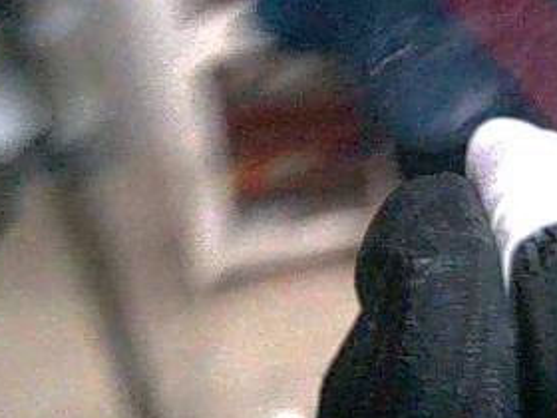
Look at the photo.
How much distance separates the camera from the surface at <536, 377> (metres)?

0.064 m

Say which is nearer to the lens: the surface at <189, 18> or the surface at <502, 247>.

the surface at <502, 247>

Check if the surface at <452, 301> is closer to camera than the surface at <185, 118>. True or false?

true

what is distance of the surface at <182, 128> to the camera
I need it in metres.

1.063 m

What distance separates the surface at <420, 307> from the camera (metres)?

0.070 m

